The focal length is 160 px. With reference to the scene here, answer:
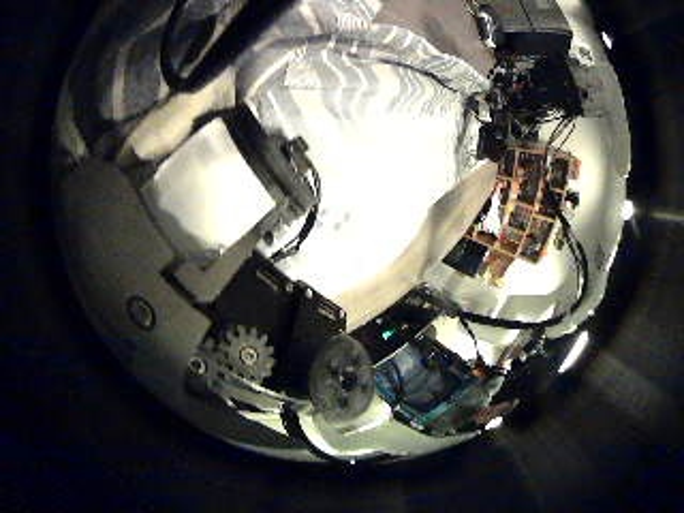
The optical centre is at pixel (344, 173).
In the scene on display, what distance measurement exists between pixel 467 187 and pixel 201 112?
555 mm

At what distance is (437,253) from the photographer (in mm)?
369

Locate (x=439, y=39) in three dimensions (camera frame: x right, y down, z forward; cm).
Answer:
(19.0, -26.8, 23.1)

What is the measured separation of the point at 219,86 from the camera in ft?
0.33

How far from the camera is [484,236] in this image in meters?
1.92

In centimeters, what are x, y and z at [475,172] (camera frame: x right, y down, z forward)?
(40.6, -0.3, 41.4)

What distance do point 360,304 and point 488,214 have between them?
5.620ft

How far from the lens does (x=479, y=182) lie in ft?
1.52

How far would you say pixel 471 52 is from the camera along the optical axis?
1.055 ft

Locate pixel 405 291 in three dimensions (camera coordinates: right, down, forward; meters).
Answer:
(0.151, 0.296, 0.330)

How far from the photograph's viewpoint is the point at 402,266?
28.7 centimetres

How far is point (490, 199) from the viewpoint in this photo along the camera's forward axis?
1.28 m

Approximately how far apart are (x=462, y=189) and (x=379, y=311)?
37.0cm

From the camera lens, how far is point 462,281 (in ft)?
1.23

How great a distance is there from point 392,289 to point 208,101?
0.42 metres

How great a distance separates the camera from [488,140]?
247mm

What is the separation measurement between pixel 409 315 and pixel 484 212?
145.9cm

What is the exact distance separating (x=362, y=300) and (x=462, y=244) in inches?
93.82
